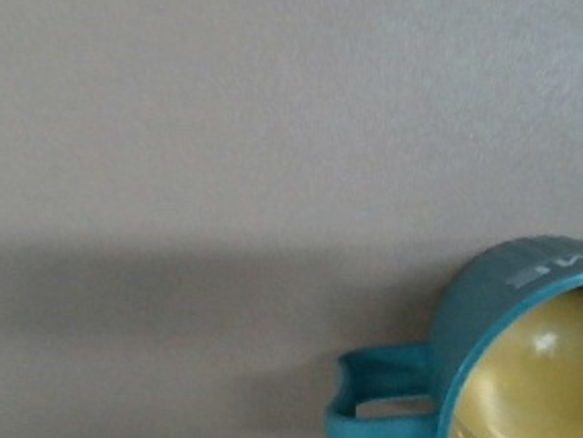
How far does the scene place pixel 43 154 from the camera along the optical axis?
259mm

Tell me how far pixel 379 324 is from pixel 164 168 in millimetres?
85

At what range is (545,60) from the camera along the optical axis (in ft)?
0.798

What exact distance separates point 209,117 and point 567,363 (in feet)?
0.452

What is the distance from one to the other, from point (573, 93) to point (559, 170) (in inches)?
0.95

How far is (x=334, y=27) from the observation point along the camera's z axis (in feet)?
0.815

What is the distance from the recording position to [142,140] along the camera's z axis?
0.256m

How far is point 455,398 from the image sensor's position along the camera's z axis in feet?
0.522

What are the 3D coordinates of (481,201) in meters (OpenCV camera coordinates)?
(0.060, -0.005, 0.248)

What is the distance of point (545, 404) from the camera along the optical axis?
9.71 inches

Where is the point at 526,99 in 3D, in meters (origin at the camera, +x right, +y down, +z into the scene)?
(0.073, -0.037, 0.245)

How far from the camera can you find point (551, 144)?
24.5 cm

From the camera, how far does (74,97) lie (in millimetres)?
257

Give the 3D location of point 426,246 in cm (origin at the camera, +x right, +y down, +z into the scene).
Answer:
(4.3, 0.9, 25.1)

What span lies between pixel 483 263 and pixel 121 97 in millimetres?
123

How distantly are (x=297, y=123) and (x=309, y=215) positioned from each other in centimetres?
2.9

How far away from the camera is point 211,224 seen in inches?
10.09

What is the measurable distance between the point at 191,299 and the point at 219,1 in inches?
3.69
